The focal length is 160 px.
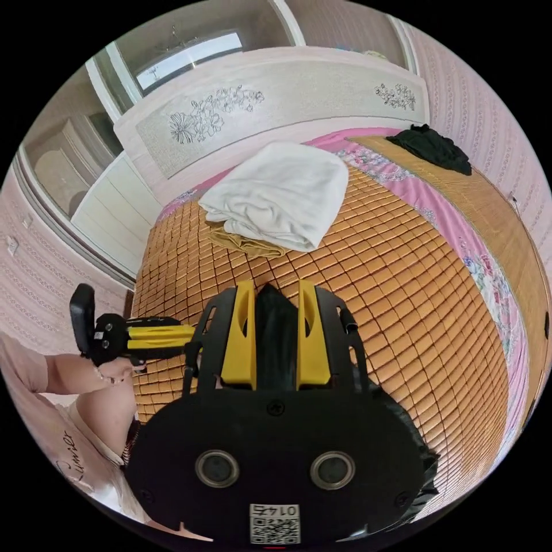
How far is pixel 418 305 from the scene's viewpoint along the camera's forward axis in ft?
0.65

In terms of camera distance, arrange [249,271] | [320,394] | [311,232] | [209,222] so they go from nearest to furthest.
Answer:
[320,394] < [311,232] < [249,271] < [209,222]

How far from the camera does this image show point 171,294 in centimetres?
32.8

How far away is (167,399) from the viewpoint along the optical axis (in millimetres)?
216

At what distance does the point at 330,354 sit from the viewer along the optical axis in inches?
2.60

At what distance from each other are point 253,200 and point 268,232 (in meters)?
0.06

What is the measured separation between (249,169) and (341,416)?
439mm

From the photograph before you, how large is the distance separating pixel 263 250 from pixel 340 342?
260mm

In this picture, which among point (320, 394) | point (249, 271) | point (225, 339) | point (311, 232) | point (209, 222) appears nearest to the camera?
point (320, 394)

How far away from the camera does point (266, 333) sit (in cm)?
23.9

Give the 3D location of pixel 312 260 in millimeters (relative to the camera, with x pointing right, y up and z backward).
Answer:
(62, 37, -280)

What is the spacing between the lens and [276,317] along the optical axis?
9.67 inches

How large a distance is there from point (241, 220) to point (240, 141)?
534 millimetres

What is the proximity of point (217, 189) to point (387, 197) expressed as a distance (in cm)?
41.3

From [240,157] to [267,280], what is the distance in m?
0.62

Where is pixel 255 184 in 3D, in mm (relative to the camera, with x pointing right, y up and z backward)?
(-42, 186, -276)

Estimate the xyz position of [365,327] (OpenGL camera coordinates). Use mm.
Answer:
(129, -67, -209)

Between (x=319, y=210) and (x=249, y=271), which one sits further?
(x=249, y=271)

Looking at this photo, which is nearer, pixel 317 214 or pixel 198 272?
pixel 317 214

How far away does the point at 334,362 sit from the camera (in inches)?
2.46

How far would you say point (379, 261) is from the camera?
0.25 metres

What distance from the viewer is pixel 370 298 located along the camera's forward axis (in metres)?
0.23

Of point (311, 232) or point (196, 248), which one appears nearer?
point (311, 232)
